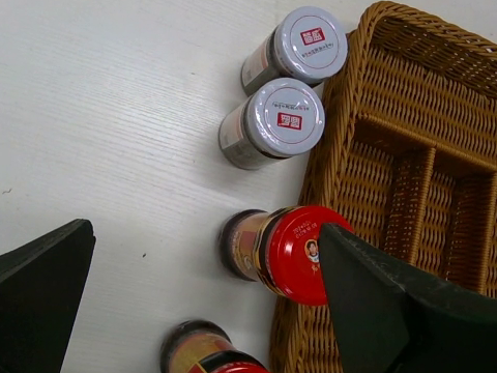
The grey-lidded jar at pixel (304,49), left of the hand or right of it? right
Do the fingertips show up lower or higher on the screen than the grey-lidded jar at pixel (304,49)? lower
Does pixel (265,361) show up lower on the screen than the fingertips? yes
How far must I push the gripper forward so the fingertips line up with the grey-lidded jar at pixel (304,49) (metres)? 0.206 metres
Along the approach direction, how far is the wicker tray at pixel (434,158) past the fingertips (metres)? 0.207 metres
